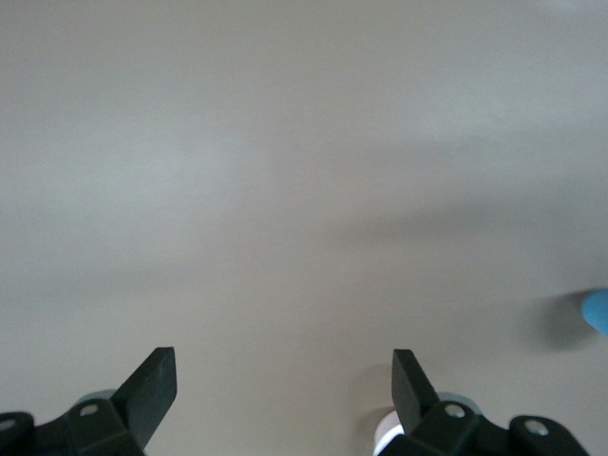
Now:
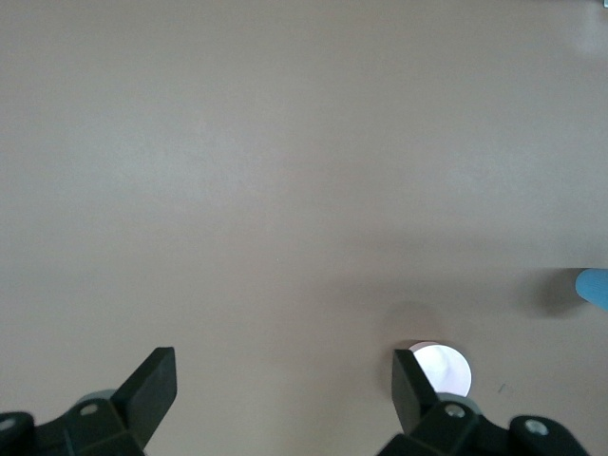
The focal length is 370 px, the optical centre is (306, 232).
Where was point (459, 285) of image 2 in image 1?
[433, 336]
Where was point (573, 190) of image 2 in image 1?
[564, 195]
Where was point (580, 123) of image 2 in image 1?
[564, 105]
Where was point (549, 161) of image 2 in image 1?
[528, 162]
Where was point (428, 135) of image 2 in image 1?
[363, 158]
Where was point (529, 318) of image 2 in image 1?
[527, 360]
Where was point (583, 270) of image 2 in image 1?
[589, 293]
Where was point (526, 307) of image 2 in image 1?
[522, 347]
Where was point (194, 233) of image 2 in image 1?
[95, 330]
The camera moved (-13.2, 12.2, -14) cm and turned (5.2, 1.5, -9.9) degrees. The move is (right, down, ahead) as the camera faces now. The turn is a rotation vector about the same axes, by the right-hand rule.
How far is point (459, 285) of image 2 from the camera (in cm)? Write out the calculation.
In image 1: (433, 336)
Lens distortion: small
Without the rotation = (433, 336) rotated by (-5.2, -1.5, 9.9) degrees = (403, 392)
Parallax in y = 392 - 285 = 107 px
Pixels from centre = 392 - 232 = 160 px
Depth = (focal length * move down - pixels from centre * move ahead) / parallax = (370 * 12.2 - 160 * (-14)) / 107 = (4514 - (-2240)) / 107 = 6754 / 107 = 63.1 cm
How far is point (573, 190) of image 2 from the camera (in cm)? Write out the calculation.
In image 1: (564, 195)
Lens distortion: small
Without the rotation = (564, 195) rotated by (-5.2, -1.5, 9.9) degrees = (550, 272)
Parallax in y = 272 - 190 = 82 px
Pixels from centre = 272 - 232 = 40 px
Depth = (focal length * move down - pixels from centre * move ahead) / parallax = (370 * 12.2 - 40 * (-14)) / 82 = (4514 - (-560)) / 82 = 5074 / 82 = 61.9 cm
